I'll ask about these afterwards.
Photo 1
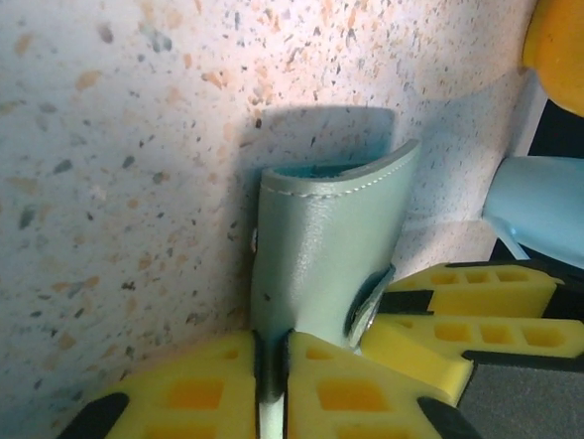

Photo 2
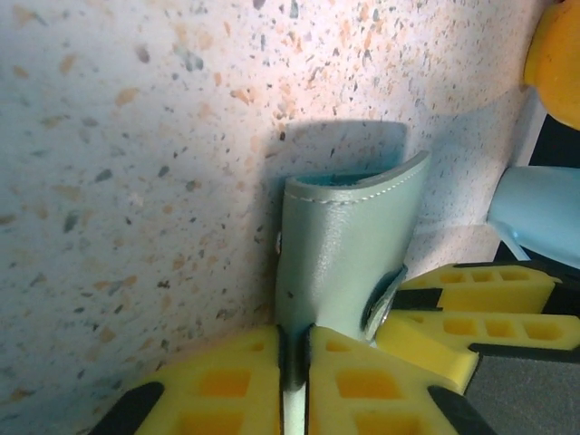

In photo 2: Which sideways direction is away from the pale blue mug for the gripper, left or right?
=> left
